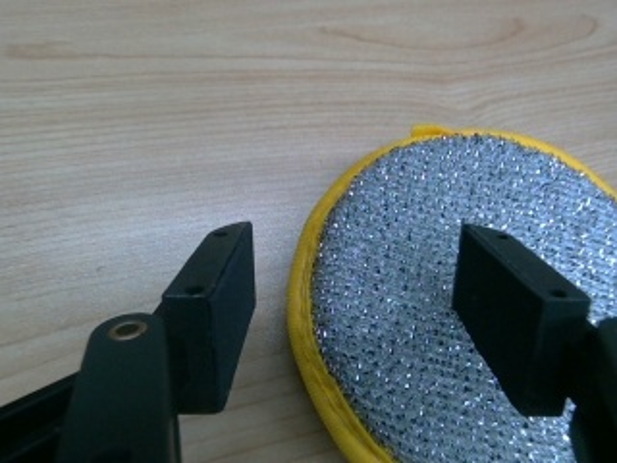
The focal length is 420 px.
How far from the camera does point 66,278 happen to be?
124 millimetres

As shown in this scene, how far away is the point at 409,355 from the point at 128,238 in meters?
0.091

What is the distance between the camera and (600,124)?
0.177 m

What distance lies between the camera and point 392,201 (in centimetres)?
12.1

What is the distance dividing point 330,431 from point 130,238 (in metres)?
0.082

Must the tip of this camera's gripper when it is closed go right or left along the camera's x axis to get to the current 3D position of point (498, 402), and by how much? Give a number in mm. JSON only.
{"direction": "right", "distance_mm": 34}

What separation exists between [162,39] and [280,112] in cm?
5.5

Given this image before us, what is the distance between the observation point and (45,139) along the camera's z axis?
0.457ft

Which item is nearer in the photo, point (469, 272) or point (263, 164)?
point (469, 272)

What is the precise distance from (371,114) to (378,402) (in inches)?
4.18

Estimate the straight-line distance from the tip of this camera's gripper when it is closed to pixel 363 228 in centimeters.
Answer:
0.9

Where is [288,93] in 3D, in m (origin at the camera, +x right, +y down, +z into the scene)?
(-0.008, -0.053, 0.160)

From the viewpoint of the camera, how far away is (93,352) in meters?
0.061

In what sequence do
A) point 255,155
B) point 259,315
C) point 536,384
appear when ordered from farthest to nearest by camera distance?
point 255,155, point 259,315, point 536,384

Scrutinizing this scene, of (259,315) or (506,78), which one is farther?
(506,78)

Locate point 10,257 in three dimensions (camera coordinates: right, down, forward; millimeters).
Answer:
(-88, 8, 124)

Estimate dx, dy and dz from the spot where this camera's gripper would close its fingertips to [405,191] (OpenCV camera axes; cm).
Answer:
(1.6, -1.8, 1.0)

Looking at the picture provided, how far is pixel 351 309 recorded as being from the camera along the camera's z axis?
0.350 ft

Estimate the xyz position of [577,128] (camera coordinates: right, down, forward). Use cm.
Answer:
(11.4, -4.4, 17.4)

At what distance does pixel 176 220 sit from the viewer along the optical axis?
0.443 ft

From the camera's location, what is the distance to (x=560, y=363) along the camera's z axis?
68 mm

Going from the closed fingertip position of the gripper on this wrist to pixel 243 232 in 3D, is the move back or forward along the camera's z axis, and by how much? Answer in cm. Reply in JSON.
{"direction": "back", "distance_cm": 1.7}

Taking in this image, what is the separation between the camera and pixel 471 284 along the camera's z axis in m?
0.087

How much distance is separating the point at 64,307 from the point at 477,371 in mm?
115

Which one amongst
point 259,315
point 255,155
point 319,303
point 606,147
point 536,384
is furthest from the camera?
point 606,147

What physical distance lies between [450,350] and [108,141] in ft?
0.412

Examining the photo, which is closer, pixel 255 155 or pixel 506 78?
pixel 255 155
